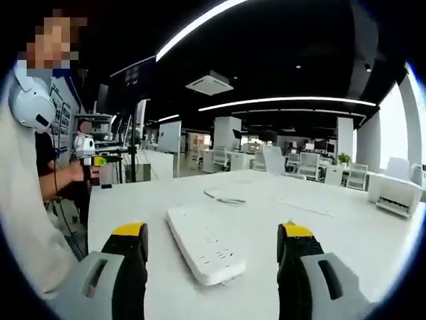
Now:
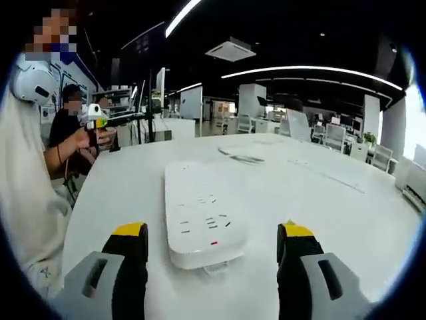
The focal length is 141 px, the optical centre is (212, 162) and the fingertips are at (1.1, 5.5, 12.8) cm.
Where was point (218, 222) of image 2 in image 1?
[225, 254]
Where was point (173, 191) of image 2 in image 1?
[185, 234]
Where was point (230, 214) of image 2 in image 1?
[232, 247]
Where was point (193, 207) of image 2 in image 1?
[204, 246]
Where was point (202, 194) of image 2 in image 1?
[208, 235]
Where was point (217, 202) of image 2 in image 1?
[220, 240]
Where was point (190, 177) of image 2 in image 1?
[193, 222]
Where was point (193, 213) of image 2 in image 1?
[205, 250]
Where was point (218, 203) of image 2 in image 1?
[221, 241]
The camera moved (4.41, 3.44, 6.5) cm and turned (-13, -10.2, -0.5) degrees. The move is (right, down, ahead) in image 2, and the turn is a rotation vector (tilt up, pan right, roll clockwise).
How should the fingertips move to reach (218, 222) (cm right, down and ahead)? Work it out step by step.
Same point in image 1: (225, 254)
Lens distortion: significant, but it mostly cancels in the depth
Without the rotation = (225, 254) rotated by (13, 10.2, 0.5) degrees = (248, 216)
Disparity in x = 248 - 218 = 30 px
Pixels from centre = 248 - 212 = 36 px
Depth = (focal length × move right - pixels from centre × move ahead) / disparity = (141 × 4.41 - 36 × 6.5) / 30 = (621.81 - 234) / 30 = 387.81 / 30 = 12.9 cm
Right of the camera ≈ 0.6 cm
Down from the camera ≈ 5.9 cm
Offset = (right, down, depth) - fingertips = (0.6, 5.9, 12.9) - (1.1, 5.5, 12.8) = (-0.5, 0.4, 0.1) cm
Between the fingers? yes
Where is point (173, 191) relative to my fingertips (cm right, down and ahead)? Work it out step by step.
Same point in image 1: (185, 234)
Lens distortion: significant, but it mostly cancels in the depth
Without the rotation = (185, 234) rotated by (13, 10.2, 0.5) degrees = (211, 196)
Disparity in x = 211 - 173 = 38 px
Pixels from centre = 211 - 212 = -1 px
Depth = (focal length × move right - pixels from centre × move ahead) / disparity = (141 × 4.41 - (-1) × 6.5) / 38 = (621.81 - (-6.5)) / 38 = 628.31 / 38 = 16.5 cm
Right of the camera ≈ -4.8 cm
Down from the camera ≈ 3.5 cm
Offset = (right, down, depth) - fingertips = (-4.8, 3.5, 16.5) - (1.1, 5.5, 12.8) = (-5.9, -2.0, 3.7) cm
Between the fingers? no
